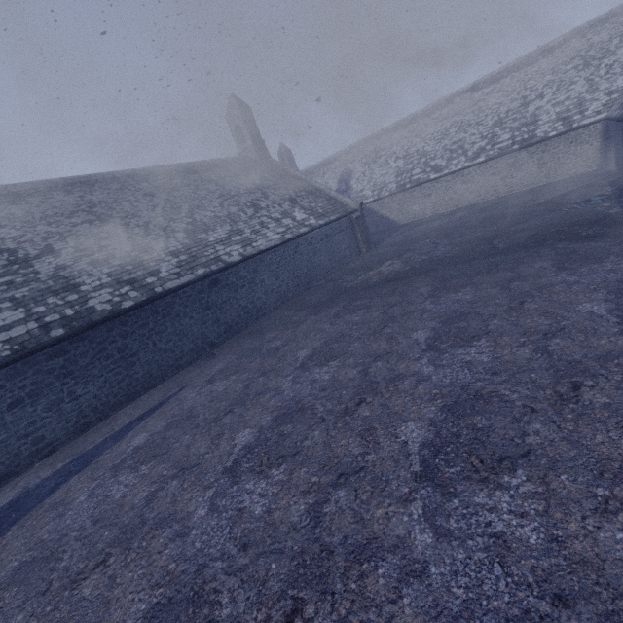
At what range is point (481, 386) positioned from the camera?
523 centimetres

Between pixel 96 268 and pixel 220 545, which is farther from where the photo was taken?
pixel 96 268

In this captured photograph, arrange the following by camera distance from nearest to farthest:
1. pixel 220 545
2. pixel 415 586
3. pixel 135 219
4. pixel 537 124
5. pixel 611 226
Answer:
pixel 415 586, pixel 220 545, pixel 611 226, pixel 135 219, pixel 537 124

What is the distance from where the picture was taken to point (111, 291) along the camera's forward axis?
1059 centimetres

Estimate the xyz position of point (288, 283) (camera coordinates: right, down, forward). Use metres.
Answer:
(-1.18, -1.43, 16.08)

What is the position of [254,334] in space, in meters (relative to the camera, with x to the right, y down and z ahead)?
(-2.31, 0.93, 12.65)

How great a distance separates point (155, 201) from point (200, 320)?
7.24 meters

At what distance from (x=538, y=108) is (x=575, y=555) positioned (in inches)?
1112

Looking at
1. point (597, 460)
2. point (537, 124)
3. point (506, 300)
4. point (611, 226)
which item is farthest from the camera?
point (537, 124)

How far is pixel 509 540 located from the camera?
3.09 meters

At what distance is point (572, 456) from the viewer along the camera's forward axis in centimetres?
364

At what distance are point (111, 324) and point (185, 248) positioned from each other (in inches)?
181

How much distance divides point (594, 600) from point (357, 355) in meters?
5.56

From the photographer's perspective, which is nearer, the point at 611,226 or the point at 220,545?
the point at 220,545

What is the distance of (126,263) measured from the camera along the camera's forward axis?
38.4 ft

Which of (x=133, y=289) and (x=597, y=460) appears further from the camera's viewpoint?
(x=133, y=289)

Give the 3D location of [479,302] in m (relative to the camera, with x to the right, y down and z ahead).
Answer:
(4.42, -0.24, 8.20)

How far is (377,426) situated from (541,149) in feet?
81.8

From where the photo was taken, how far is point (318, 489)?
4.46m

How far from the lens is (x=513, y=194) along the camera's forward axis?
22.3 metres

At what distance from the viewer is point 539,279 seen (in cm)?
818

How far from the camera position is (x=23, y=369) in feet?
27.7

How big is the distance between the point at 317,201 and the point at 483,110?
16668mm
